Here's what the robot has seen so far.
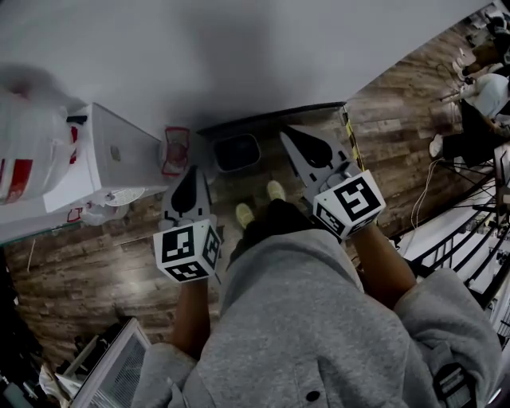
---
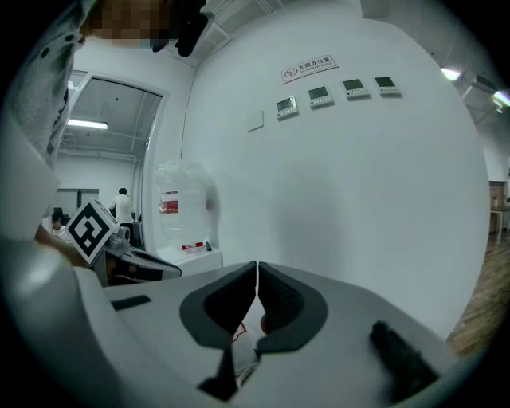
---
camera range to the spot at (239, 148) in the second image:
55 cm.
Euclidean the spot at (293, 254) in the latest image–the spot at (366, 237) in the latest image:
24 cm.
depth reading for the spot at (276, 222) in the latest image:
44 cm.
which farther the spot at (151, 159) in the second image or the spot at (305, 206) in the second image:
The spot at (151, 159) in the second image.
